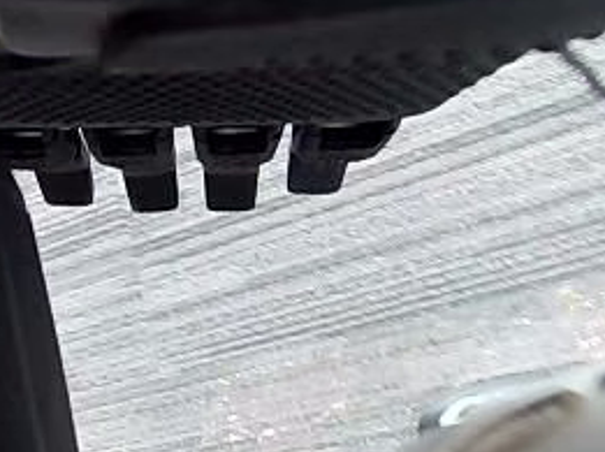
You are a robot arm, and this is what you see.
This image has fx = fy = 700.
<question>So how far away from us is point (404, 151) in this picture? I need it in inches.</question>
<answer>Approx. 24.9 inches</answer>
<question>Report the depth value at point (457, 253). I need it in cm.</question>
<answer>Approx. 60.0 centimeters</answer>
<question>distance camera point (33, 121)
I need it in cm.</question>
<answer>Approx. 7.0 centimeters</answer>
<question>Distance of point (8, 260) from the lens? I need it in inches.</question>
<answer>Approx. 2.4 inches</answer>
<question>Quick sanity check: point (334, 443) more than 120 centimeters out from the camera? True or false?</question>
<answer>False</answer>
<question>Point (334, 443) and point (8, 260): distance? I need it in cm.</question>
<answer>Approx. 55.2 centimeters</answer>
